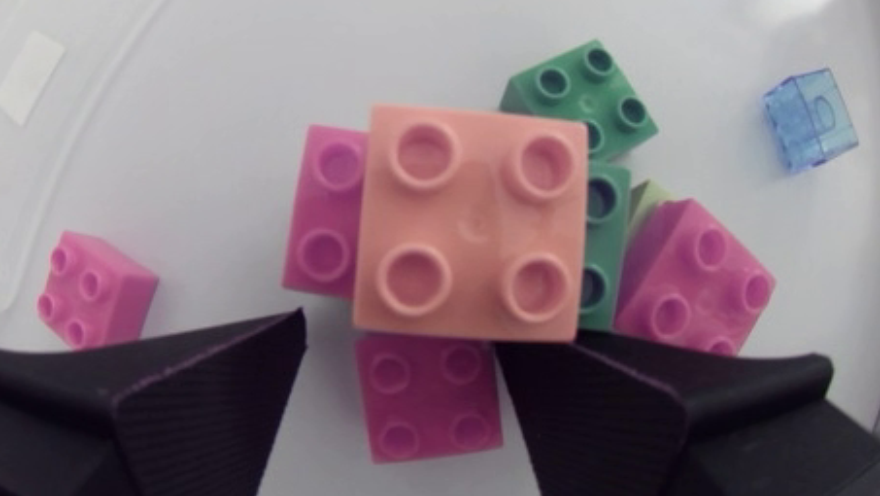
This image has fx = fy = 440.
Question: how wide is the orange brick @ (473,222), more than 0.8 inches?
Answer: yes

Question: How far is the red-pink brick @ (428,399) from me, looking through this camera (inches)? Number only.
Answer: 4

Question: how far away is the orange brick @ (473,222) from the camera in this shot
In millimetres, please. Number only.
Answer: 58

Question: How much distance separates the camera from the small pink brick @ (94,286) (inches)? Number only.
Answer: 4

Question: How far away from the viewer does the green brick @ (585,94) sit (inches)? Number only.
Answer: 4

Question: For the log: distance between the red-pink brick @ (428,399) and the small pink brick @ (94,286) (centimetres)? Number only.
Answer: 10

